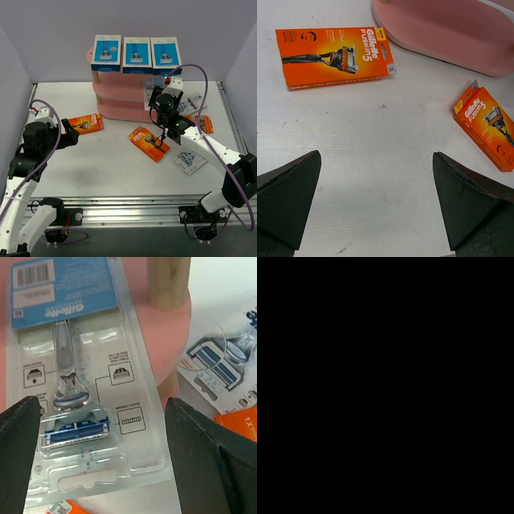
Question: What distance is the spot at (250, 500) from the camera at? Report lengths in inches.
Answer: 2.6 inches

Question: Given the spot at (72, 407) and the spot at (173, 421), return the one closer to the camera.
Answer: the spot at (173, 421)

Question: Quick one: depth of the spot at (41, 322)? Report lengths in inches.
Answer: 8.9 inches

Question: How far into the scene is the spot at (230, 342), counting from the camera? Report lengths in inches.
Answer: 16.8 inches

Question: Measured from the camera, is the spot at (188, 266) farther than the spot at (249, 353)?
Answer: no

